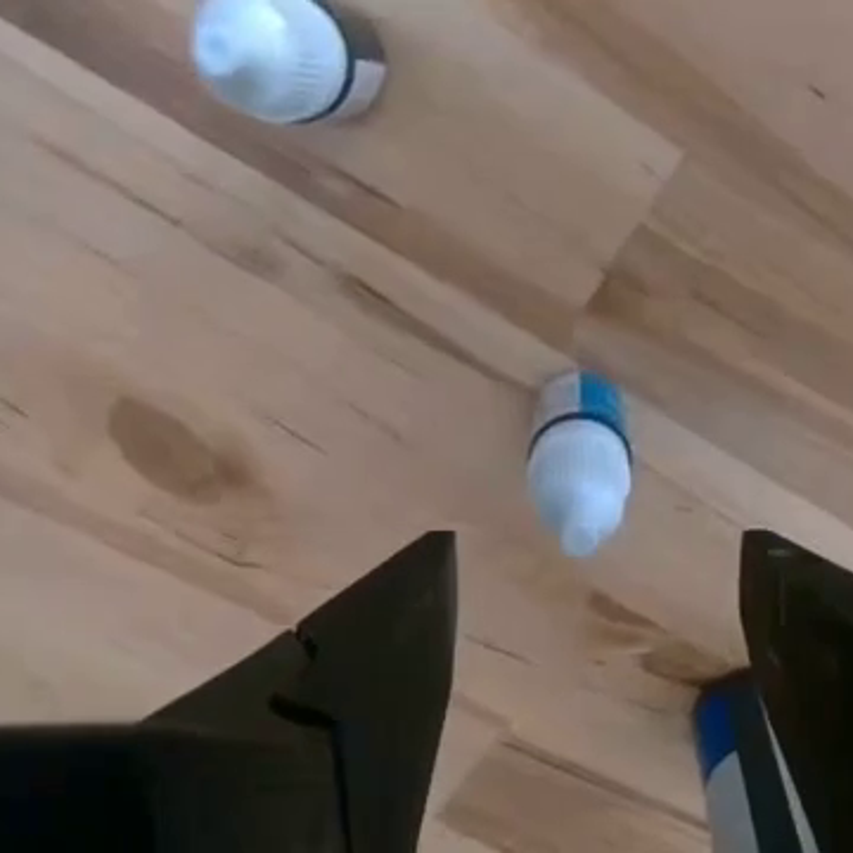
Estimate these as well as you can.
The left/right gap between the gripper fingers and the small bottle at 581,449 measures 0.1 inches left.
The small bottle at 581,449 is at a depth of 5.0 inches.
